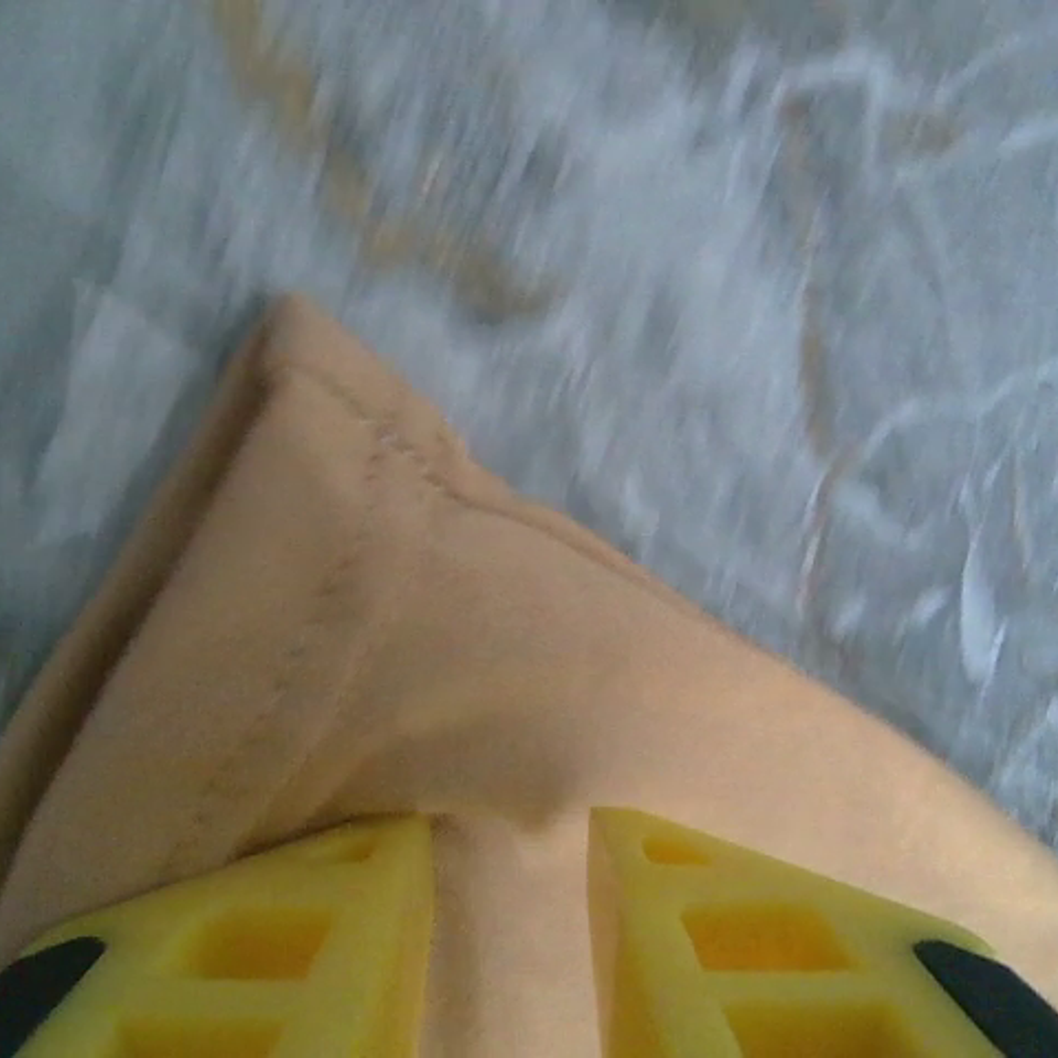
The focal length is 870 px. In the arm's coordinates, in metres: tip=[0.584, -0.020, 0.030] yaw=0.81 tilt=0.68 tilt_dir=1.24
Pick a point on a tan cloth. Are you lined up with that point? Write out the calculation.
Tan cloth: pixel (417, 640)
Spot straight below the gripper: (486, 841)
Error right in the picture ≈ -0.009 m
Error up in the picture ≈ 0.026 m
Picture right, in the arm's axes = (cos(yaw), sin(yaw)) = (cos(0.81), sin(0.81)) = (0.689, 0.724)
Picture up, in the arm's axes = (-sin(yaw), cos(yaw)) = (-0.724, 0.689)
Move = error right × picture right + error up × picture up = -0.009 × (0.689, 0.724) + 0.026 × (-0.724, 0.689) = (-0.025, 0.011) m
New position = tip + move = (0.584, -0.020) + (-0.025, 0.011) = (0.559, -0.009) m
Distance to move = √((-0.025)² + 0.011²) = 0.027 m
Lined up (within 0.02 m)? 0.027 ≥ 0.02, so no
